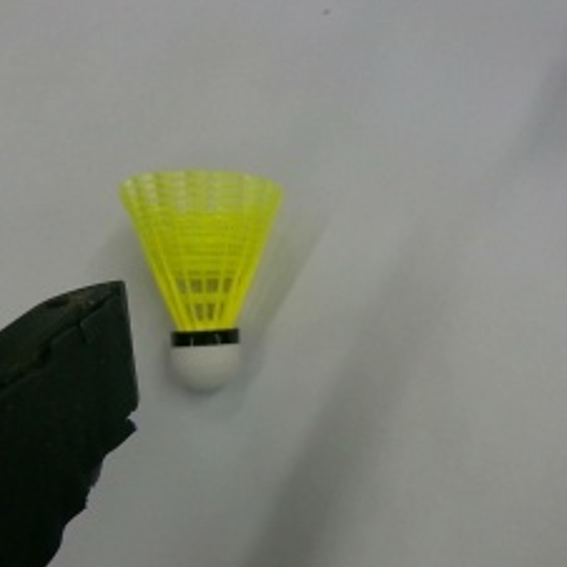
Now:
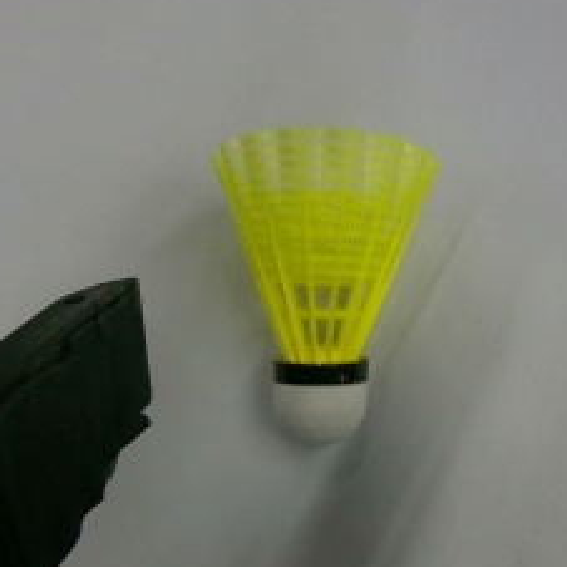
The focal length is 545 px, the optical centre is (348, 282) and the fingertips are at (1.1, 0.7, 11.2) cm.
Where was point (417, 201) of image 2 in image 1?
[264, 215]
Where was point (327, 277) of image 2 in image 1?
[197, 270]
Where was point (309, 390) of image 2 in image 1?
[194, 349]
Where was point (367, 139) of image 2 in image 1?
[215, 175]
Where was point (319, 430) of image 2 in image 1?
[202, 378]
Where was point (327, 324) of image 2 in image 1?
[202, 304]
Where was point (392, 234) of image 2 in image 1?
[243, 239]
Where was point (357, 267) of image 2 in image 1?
[218, 262]
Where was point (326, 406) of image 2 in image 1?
[206, 360]
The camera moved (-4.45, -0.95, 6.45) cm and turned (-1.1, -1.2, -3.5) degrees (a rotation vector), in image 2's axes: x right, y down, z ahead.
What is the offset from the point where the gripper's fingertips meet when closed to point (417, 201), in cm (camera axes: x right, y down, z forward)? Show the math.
Same point in image 1: (264, 215)
Lens distortion: small
Corrected for the turn = (264, 215) rotated by (1.1, 1.2, 3.5) degrees = (280, 200)
Parallax in x = 280 - 417 = -137 px
Pixels from centre = 280 - 348 = -68 px
Depth = (focal length * move right - pixels from centre * move ahead) / parallax = (545 * (-4.45) - (-68) * 6.45) / (-137) = (-2425.25 - (-438.6)) / (-137) = -1986.65 / (-137) = 14.5 cm
Right of the camera = (x - centre x) * depth / focal length = (417 - 348) * 14.5 / 545 = 1.8 cm
Down from the camera = (y - centre y) * depth / focal length = (201 - 282) * 14.5 / 545 = -2.2 cm
From the fingertips = (right, down, depth) - fingertips = (1.8, -2.2, 14.5) - (1.1, 0.7, 11.2) = (0.7, -2.9, 3.3) cm
If I closed now, would that point be between the fingertips? no
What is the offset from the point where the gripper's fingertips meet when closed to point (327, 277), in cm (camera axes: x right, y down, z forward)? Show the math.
Same point in image 1: (197, 270)
Lens distortion: small
Corrected for the turn = (197, 270) rotated by (1.1, 1.2, 3.5) degrees = (210, 251)
Parallax in x = 210 - 327 = -117 px
Pixels from centre = 210 - 348 = -138 px
Depth = (focal length * move right - pixels from centre * move ahead) / parallax = (545 * (-4.45) - (-138) * 6.45) / (-117) = (-2425.25 - (-890.1)) / (-117) = -1535.15 / (-117) = 13.1 cm
Right of the camera = (x - centre x) * depth / focal length = (327 - 348) * 13.1 / 545 = -0.5 cm
Down from the camera = (y - centre y) * depth / focal length = (277 - 282) * 13.1 / 545 = -0.1 cm
From the fingertips = (right, down, depth) - fingertips = (-0.5, -0.1, 13.1) - (1.1, 0.7, 11.2) = (-1.6, -0.8, 1.9) cm
If I closed now, would that point be between the fingertips? no
